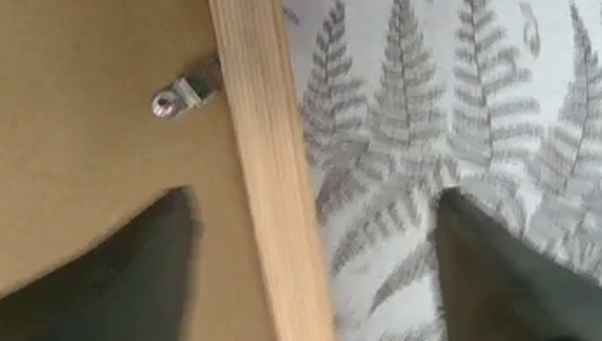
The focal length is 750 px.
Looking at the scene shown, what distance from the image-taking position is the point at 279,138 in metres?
0.18

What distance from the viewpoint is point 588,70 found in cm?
20.1

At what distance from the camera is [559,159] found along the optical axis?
0.694 feet

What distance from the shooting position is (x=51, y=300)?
0.09m

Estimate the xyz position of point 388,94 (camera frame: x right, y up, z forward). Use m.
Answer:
(0.023, 0.020, 0.195)

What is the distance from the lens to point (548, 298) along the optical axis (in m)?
0.09

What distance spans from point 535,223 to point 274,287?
0.263ft

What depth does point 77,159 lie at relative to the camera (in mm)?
187

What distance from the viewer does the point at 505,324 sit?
0.329 feet

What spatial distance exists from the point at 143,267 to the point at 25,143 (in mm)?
81

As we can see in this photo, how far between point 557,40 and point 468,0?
28 mm

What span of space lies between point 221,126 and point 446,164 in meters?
0.06

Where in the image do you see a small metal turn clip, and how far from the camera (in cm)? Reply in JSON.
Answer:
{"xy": [183, 94], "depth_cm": 18.2}

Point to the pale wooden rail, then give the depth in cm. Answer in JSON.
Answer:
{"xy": [258, 120], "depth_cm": 18.0}

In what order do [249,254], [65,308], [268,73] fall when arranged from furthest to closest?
[249,254], [268,73], [65,308]

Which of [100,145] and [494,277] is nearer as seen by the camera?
[494,277]

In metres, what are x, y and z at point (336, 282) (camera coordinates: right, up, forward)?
(0.010, -0.031, 0.216)

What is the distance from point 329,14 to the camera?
0.601 feet

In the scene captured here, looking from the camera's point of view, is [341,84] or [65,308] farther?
[341,84]
